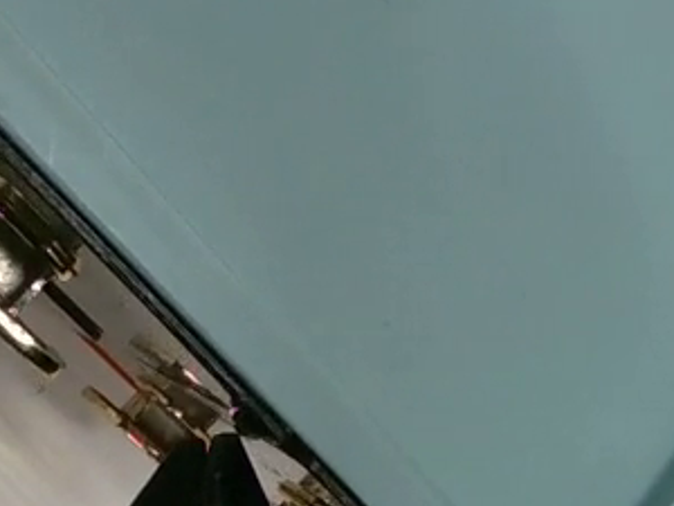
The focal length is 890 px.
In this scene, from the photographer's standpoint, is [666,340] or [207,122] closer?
[207,122]

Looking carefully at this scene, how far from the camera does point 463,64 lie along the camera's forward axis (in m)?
0.12

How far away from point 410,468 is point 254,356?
31 millimetres

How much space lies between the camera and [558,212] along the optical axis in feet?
0.44

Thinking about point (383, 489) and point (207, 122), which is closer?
point (207, 122)

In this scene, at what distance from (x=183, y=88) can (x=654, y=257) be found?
85 millimetres

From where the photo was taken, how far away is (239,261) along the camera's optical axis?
0.10 meters

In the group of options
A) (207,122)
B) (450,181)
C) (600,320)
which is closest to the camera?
(207,122)

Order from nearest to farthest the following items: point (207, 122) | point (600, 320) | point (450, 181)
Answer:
point (207, 122)
point (450, 181)
point (600, 320)

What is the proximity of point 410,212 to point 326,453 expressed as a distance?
33 millimetres

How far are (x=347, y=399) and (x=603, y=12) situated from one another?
6.6cm

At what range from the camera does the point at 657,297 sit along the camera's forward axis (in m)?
0.15

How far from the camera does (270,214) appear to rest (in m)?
0.11

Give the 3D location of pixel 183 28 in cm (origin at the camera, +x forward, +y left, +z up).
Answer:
(9.7, 1.7, 2.4)

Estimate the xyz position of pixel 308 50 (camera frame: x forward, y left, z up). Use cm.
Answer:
(10.6, 0.4, 2.3)

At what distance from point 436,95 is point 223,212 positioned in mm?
33

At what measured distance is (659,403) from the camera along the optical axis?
153 mm

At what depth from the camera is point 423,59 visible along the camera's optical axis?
4.54 inches

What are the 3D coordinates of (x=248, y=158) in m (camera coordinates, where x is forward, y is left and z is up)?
(0.103, 0.010, 0.011)

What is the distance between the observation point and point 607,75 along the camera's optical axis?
13.4cm

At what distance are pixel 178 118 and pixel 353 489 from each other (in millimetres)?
54

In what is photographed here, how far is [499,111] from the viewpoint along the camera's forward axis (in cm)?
12.4
